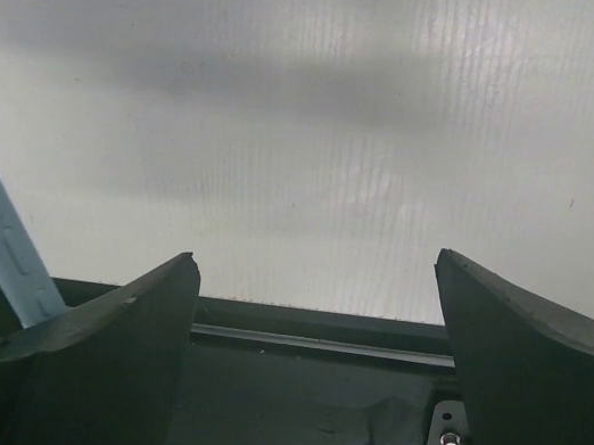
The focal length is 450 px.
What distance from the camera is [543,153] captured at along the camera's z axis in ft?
0.73

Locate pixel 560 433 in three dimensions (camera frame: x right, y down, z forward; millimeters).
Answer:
(45, 36, 74)

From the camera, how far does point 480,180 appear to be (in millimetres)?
234

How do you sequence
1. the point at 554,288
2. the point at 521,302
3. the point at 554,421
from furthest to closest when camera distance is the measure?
the point at 554,288, the point at 521,302, the point at 554,421

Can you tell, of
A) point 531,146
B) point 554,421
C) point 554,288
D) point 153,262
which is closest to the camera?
point 554,421

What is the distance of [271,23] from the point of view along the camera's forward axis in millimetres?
221

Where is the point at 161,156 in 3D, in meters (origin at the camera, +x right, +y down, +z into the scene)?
(-0.079, -0.039, 0.261)

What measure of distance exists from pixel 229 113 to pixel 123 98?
0.06 metres

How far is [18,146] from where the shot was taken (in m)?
0.28

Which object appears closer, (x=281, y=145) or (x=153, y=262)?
(x=281, y=145)

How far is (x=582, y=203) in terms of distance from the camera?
0.23 metres

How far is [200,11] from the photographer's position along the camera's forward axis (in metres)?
0.23

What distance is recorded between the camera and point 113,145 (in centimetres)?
26.4

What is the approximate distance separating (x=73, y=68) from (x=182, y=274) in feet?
0.59

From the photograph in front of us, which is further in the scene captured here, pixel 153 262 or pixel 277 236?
pixel 153 262

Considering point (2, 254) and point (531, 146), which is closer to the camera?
point (2, 254)

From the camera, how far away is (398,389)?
296mm

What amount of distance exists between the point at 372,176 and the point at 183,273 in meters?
0.14

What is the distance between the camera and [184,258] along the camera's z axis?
0.14 m

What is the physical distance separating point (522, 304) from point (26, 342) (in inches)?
3.82

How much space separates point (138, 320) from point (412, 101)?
0.578ft

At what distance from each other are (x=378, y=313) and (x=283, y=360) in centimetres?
7.4

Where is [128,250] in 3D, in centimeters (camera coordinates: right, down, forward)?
(-10.9, 1.8, 29.3)
